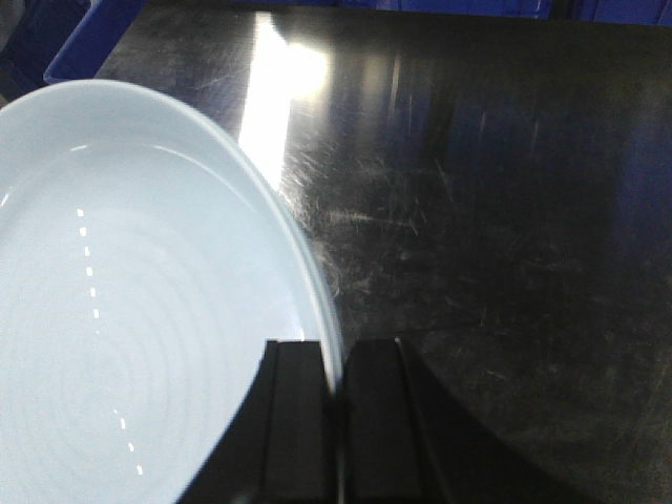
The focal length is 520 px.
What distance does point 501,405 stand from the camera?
0.974ft

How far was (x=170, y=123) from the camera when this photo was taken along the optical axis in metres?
0.131

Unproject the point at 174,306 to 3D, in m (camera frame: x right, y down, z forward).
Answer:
(-0.045, 0.020, 0.146)

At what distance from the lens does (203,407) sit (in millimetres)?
140

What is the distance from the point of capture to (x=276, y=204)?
118 millimetres

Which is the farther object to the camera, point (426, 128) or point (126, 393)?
point (426, 128)

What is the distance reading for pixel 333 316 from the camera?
109mm

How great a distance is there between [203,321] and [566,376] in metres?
0.242

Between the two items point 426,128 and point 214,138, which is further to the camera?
point 426,128

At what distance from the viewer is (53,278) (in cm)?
15.9

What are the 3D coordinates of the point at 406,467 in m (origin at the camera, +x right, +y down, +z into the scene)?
(0.010, 0.033, 0.075)

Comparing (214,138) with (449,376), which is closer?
(214,138)

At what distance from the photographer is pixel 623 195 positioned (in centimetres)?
38.0

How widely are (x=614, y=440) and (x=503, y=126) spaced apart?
0.255 metres

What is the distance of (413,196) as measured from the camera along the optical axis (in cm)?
40.0

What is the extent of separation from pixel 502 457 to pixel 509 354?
0.261 m

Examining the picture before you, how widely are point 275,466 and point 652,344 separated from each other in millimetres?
307

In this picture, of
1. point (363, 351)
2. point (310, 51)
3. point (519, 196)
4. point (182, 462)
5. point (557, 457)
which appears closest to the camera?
point (363, 351)

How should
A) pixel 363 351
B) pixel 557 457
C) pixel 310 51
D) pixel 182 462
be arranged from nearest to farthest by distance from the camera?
pixel 363 351 → pixel 182 462 → pixel 557 457 → pixel 310 51

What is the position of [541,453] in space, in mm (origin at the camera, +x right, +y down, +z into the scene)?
(109, 116, 279)

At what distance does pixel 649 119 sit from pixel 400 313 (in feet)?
0.870

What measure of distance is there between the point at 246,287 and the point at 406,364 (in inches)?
2.17

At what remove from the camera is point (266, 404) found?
0.089 meters
